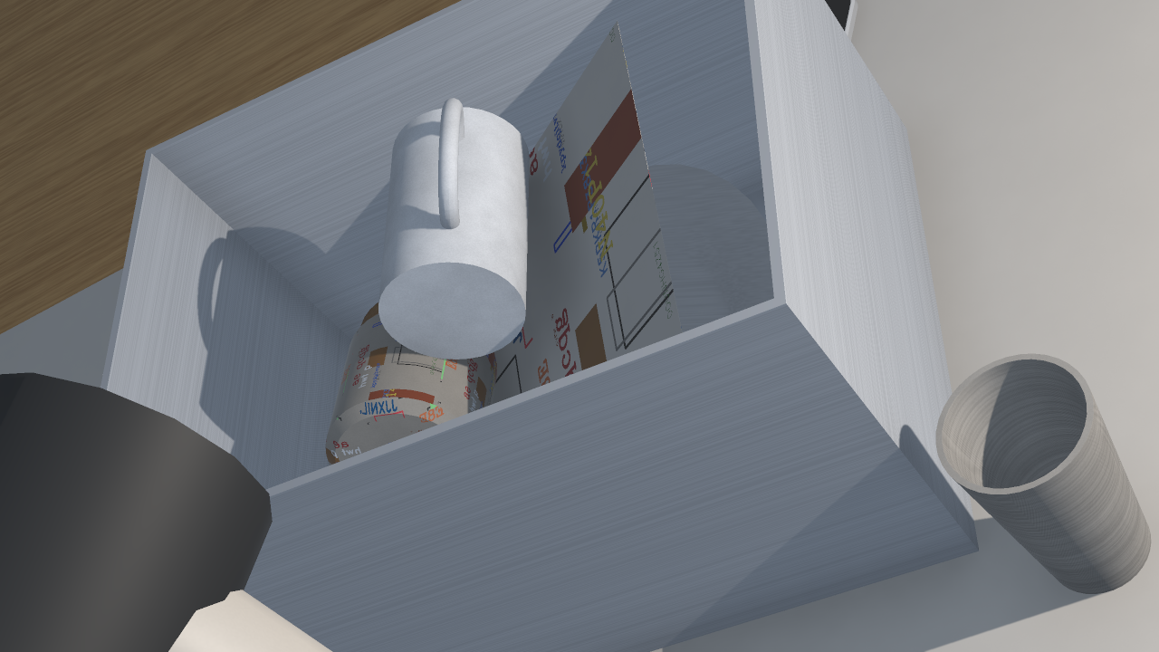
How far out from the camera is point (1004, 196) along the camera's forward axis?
1.075m

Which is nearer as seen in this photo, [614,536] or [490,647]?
[614,536]

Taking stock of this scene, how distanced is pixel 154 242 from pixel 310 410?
156 millimetres

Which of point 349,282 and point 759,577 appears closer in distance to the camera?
point 759,577

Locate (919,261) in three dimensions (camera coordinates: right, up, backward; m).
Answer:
(0.187, 0.036, -1.055)

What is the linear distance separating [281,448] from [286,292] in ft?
0.385

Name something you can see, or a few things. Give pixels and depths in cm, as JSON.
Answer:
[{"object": "mug", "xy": [456, 234], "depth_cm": 97.6}]

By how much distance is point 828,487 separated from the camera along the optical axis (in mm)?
909

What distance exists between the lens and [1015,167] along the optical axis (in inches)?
42.64

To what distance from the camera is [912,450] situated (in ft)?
2.969

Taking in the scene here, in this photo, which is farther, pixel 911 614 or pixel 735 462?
pixel 911 614

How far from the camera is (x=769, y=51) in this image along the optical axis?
0.924 meters

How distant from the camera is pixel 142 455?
0.456m

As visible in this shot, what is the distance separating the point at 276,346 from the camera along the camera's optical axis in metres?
1.197

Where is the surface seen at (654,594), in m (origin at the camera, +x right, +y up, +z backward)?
(0.038, -0.137, -0.980)

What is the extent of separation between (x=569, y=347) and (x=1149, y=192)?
32.1cm

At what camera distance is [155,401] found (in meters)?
1.066

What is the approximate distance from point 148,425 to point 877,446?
19.29 inches
